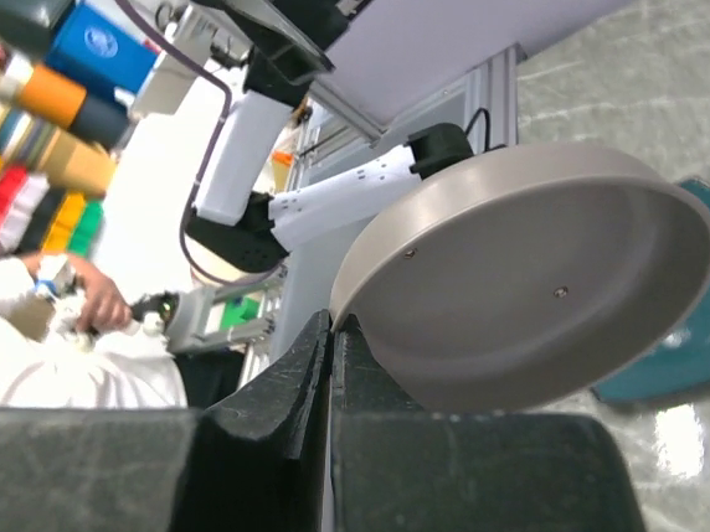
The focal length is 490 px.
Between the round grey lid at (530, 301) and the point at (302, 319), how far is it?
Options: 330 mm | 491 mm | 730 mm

730 mm

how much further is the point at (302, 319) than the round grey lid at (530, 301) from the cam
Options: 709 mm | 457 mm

709 mm

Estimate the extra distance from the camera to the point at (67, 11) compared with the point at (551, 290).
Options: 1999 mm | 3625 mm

1999 mm

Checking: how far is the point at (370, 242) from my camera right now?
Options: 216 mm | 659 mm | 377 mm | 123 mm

123 mm

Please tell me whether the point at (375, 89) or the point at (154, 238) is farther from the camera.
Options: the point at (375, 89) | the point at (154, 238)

the point at (154, 238)

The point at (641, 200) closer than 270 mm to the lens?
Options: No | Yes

Yes

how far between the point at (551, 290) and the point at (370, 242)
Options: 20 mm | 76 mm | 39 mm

76 mm

